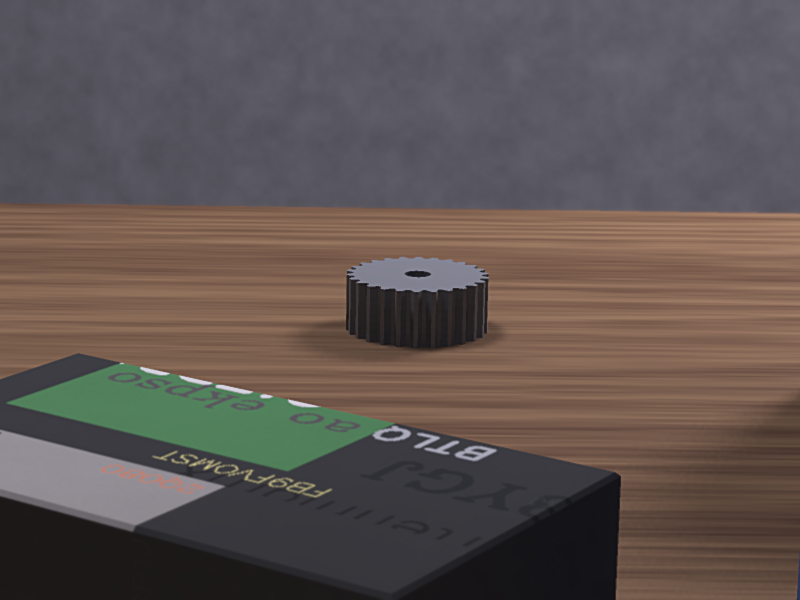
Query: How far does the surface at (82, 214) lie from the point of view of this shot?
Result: 91.8 centimetres
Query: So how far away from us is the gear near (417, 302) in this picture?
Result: 74.0 centimetres
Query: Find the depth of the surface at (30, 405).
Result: 42.4 centimetres
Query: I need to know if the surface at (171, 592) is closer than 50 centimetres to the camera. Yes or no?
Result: Yes
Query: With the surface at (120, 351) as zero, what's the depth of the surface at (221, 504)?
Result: -35.9 centimetres
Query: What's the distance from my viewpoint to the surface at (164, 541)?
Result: 36.2 centimetres
